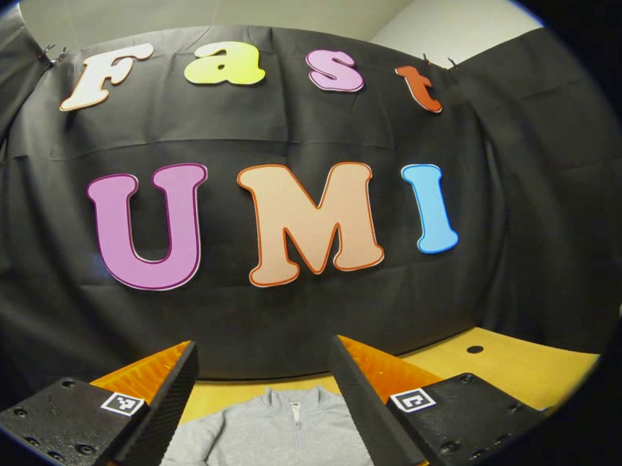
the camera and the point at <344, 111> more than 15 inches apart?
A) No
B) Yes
B
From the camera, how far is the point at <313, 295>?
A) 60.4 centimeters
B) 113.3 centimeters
A
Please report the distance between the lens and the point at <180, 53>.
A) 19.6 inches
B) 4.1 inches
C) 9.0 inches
A
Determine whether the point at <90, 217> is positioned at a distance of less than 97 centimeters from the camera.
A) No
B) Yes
B
